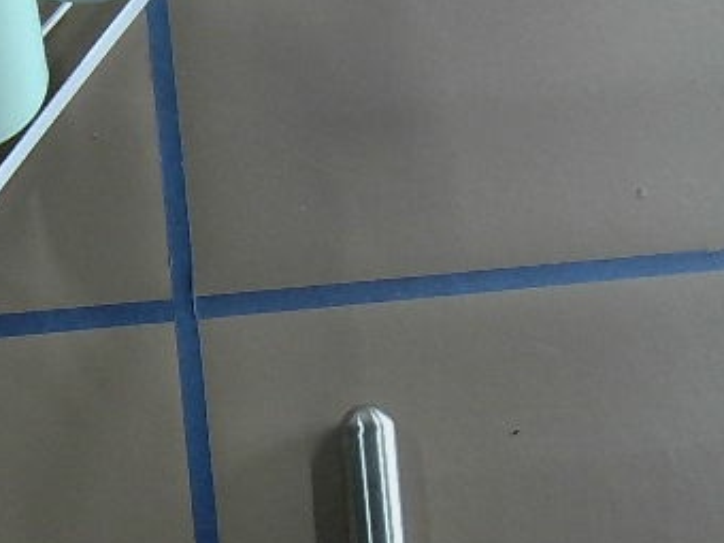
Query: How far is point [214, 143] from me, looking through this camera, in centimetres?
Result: 43.2
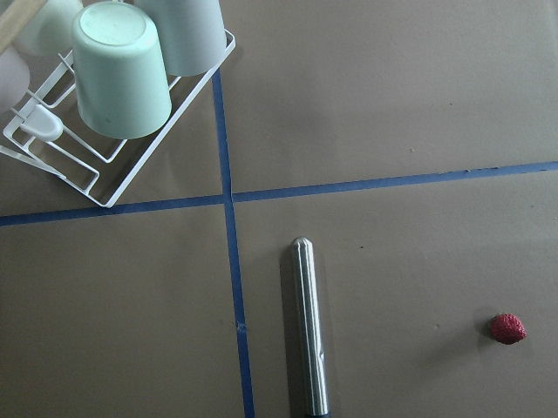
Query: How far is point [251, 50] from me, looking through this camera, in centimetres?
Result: 44.6
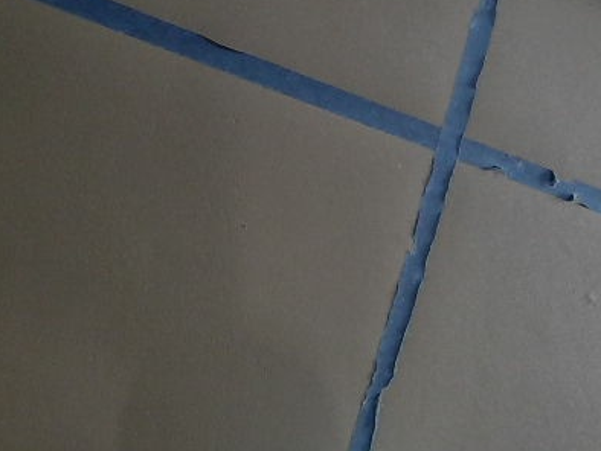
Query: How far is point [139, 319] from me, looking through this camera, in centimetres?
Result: 25.6
